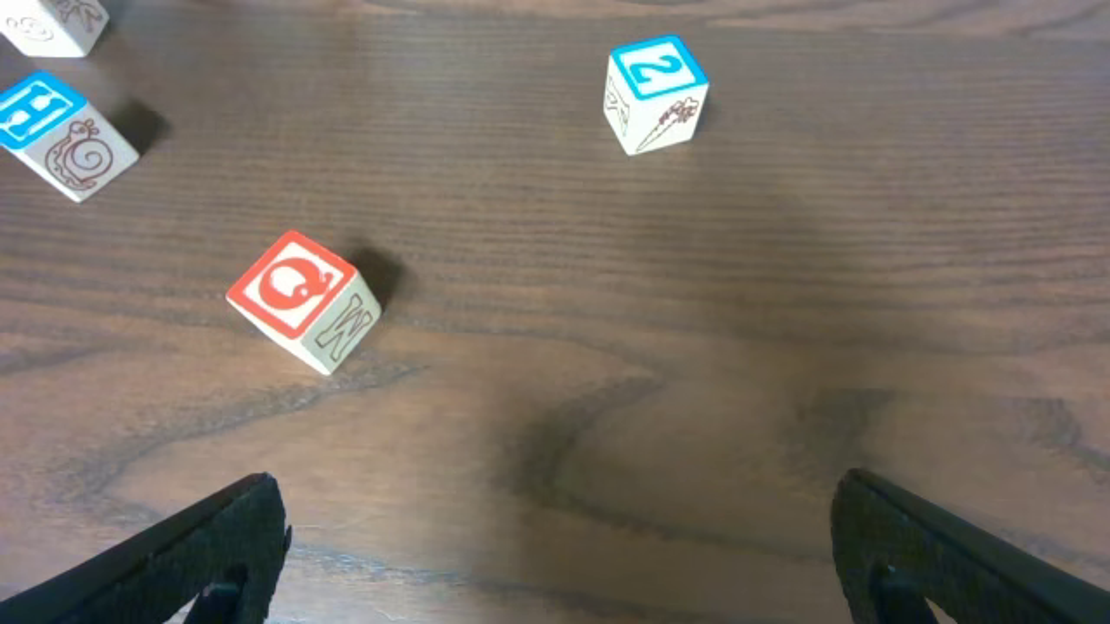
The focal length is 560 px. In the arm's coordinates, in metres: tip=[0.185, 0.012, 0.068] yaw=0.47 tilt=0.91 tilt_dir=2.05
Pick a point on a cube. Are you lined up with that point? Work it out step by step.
Cube: pixel (59, 136)
Going straight down, the gripper lands at: (551, 554)
Error right in the picture ≈ -0.181 m
Error up in the picture ≈ 0.137 m
Picture right, in the arm's axes = (cos(yaw), sin(yaw)) = (cos(0.47), sin(0.47)) = (0.892, 0.453)
Picture up, in the arm's axes = (-sin(yaw), cos(yaw)) = (-0.453, 0.892)
Move = error right * picture right + error up * picture up = -0.181 * (0.892, 0.453) + 0.137 * (-0.453, 0.892) = (-0.224, 0.040) m
Goal = tip + move = (0.185, 0.012) + (-0.224, 0.040) = (-0.039, 0.052) m
Distance to move = sqrt((-0.224)^2 + 0.040^2) = 0.228 m
Lined up (within 0.02 m)? 0.228 >= 0.02, so no
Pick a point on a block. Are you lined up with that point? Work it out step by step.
Block: pixel (656, 84)
Going straight down, the gripper lands at: (551, 554)
Error right in the picture ≈ 0.038 m
Error up in the picture ≈ 0.158 m
Picture right, in the arm's axes = (cos(yaw), sin(yaw)) = (cos(0.47), sin(0.47)) = (0.892, 0.453)
Picture up, in the arm's axes = (-sin(yaw), cos(yaw)) = (-0.453, 0.892)
Move = error right * picture right + error up * picture up = 0.038 * (0.892, 0.453) + 0.158 * (-0.453, 0.892) = (-0.038, 0.158) m
Goal = tip + move = (0.185, 0.012) + (-0.038, 0.158) = (0.147, 0.170) m
Distance to move = sqrt((-0.038)^2 + 0.158^2) = 0.163 m
Lined up (within 0.02 m)? 0.163 >= 0.02, so no
